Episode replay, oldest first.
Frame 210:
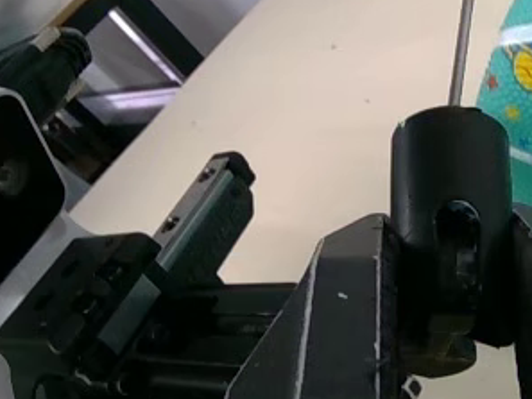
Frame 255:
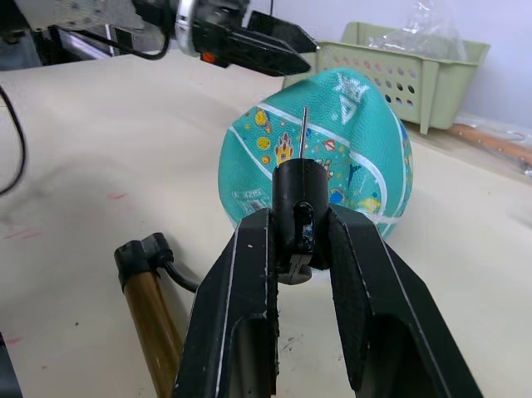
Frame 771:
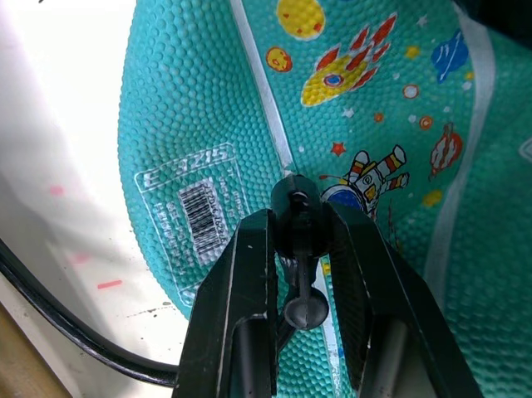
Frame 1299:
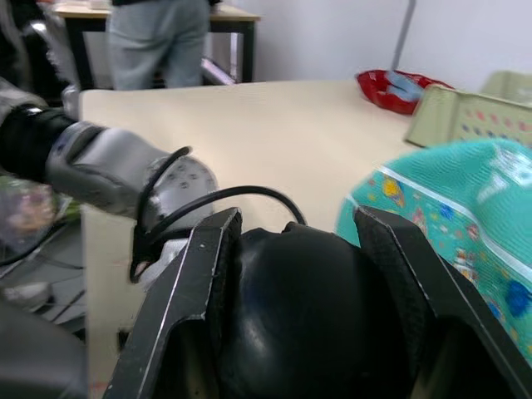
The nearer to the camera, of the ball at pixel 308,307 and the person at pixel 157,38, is the ball.
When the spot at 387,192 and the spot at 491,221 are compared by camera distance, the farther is the spot at 387,192.
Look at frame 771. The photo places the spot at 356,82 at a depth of 11 cm.
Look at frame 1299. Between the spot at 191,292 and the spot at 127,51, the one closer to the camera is the spot at 191,292.
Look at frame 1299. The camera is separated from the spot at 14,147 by 25 cm.
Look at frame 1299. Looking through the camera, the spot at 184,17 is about 107 cm away.
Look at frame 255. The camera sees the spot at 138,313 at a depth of 24 cm.
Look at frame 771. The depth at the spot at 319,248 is 9 cm.
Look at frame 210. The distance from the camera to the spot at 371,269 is 8 cm.
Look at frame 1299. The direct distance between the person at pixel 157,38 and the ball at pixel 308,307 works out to 120 cm.
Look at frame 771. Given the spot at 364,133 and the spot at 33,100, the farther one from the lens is the spot at 33,100.
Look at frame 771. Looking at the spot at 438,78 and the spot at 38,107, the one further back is the spot at 38,107.
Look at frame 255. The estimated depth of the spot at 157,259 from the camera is 28 cm.
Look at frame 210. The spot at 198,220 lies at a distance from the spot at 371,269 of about 13 cm.
